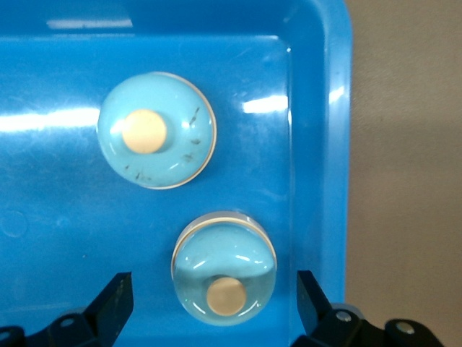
[request] Estimate how far the blue tray near (268, 61) sits to the left or right of the gripper tips. [m] Number only. Use signs: + is right.
[reply] 0.032
[request] How far forward until the jaws are level with the blue tray near (268, 61) in m? Number only.
[reply] 0.015
[request] In the wrist camera's image, what's the vertical gap between the blue tray near (268, 61) and the gripper's pointing direction in m? Number only. Positive means down.
[reply] -0.125
